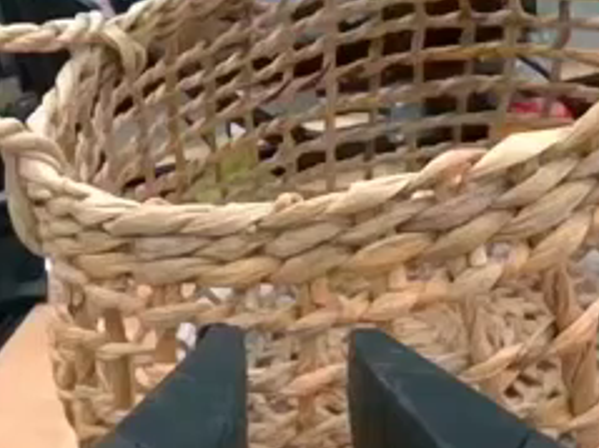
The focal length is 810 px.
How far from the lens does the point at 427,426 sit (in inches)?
3.09

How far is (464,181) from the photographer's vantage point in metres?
0.193

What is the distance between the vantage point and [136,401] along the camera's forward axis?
24.2 cm

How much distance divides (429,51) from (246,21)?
0.361ft

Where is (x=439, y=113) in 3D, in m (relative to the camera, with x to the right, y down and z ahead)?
(0.083, -0.067, 0.498)

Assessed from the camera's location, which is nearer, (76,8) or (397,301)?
(397,301)

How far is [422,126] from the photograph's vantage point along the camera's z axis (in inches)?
19.30

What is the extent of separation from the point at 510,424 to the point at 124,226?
0.485 feet

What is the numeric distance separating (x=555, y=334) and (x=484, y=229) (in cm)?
3.8

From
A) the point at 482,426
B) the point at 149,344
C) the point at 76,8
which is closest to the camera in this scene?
the point at 482,426

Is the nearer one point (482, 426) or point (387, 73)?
point (482, 426)

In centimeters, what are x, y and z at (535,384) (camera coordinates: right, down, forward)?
(6.2, 4.2, 22.1)

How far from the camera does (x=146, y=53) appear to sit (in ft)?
1.214

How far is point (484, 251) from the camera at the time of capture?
203 mm

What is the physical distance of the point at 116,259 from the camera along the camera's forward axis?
21.5 centimetres

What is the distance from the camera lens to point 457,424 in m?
0.078

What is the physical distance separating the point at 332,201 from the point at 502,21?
28.3cm

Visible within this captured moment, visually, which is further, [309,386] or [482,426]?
[309,386]

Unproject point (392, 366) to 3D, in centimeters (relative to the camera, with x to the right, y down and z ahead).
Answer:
(1.0, 1.6, 9.3)

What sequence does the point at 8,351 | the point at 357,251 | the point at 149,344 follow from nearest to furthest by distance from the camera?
the point at 357,251, the point at 149,344, the point at 8,351

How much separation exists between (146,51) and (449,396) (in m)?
0.314

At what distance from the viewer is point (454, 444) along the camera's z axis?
0.245 feet

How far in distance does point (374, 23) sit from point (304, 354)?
26.6cm
